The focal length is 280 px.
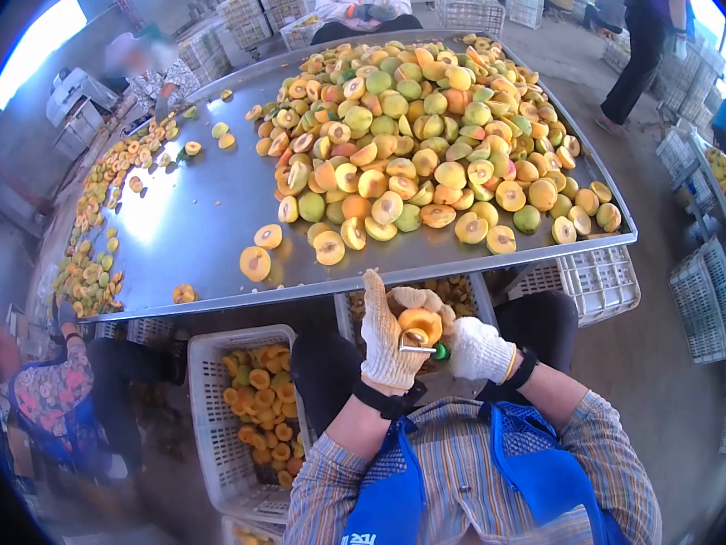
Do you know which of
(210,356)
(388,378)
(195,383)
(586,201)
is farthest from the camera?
(210,356)

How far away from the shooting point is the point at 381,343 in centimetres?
31.4

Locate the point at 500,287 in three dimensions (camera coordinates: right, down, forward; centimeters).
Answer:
(46.0, 5.2, 85.3)

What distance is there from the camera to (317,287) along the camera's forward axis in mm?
487

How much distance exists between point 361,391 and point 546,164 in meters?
0.615

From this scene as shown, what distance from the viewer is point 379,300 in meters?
0.335

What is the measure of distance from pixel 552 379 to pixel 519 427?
81 millimetres

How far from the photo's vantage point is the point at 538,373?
0.306 meters

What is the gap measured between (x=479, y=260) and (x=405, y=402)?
0.890 ft

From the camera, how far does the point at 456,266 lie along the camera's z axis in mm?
463

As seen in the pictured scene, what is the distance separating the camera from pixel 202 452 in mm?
563

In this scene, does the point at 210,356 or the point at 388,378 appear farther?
the point at 210,356

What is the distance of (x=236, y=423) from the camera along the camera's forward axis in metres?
0.766

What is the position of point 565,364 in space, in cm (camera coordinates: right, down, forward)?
(36.0, 16.8, 38.3)

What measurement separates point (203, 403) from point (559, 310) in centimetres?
90.3

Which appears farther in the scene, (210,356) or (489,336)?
(210,356)

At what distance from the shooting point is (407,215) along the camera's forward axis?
53.0 cm

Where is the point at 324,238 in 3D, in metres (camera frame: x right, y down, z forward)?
(-0.074, -0.065, 0.533)

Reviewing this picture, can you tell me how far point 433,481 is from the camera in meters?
0.228

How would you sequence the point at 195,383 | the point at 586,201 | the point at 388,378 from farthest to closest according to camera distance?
the point at 195,383 → the point at 586,201 → the point at 388,378

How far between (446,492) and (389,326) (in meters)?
0.202

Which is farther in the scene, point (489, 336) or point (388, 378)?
point (489, 336)

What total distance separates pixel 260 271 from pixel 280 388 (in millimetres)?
401
